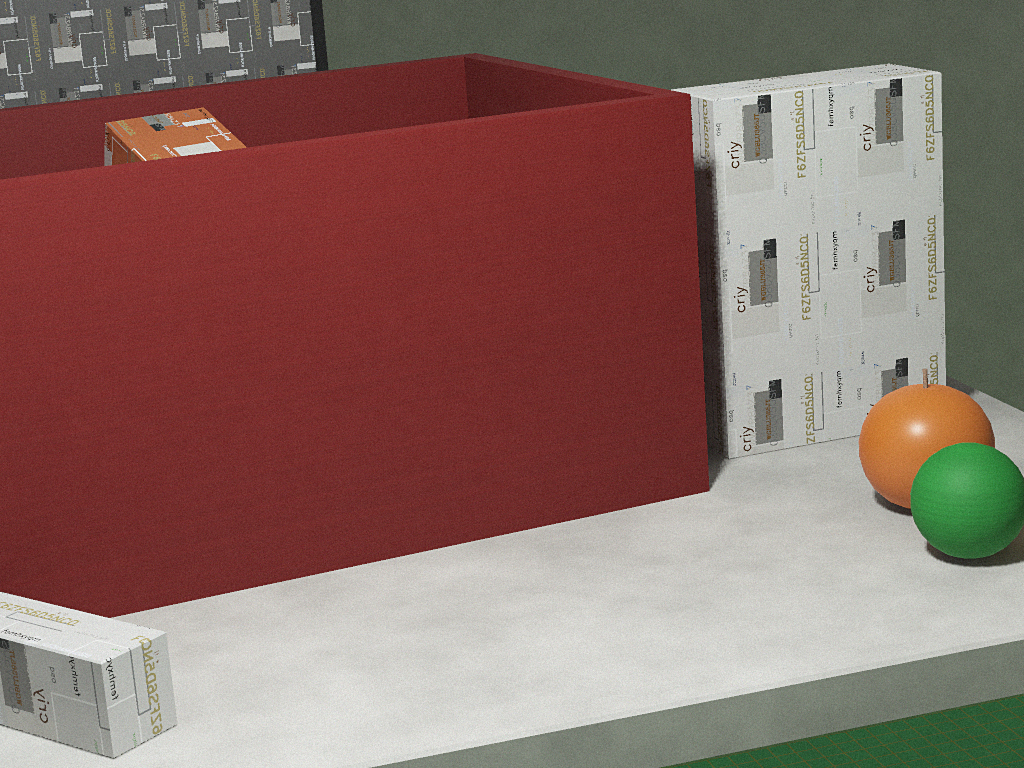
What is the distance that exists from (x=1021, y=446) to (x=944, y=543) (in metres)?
0.202

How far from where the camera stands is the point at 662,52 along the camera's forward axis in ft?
13.068

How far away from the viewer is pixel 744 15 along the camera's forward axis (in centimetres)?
390.4

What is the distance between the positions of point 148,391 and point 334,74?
0.366m

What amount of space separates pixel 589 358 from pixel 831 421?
0.190 m

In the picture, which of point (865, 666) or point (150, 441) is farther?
point (150, 441)

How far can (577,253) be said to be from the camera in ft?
3.475

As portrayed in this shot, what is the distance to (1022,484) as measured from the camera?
3.208 ft

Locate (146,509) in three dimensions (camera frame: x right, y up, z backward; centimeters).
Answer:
(-18.0, -6.2, -99.7)

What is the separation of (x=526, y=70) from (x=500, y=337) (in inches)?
9.41

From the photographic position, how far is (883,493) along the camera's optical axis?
1.059 metres

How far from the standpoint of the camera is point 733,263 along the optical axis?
3.761 ft

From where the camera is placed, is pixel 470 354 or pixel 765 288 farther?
pixel 765 288

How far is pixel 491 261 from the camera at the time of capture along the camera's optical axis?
1041mm

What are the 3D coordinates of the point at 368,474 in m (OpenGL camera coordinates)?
(-0.074, -0.046, -1.040)

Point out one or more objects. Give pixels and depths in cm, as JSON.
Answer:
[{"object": "box", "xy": [817, 250], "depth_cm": 116.2}]

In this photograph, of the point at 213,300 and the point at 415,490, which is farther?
the point at 415,490

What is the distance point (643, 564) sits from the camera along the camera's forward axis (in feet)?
3.349
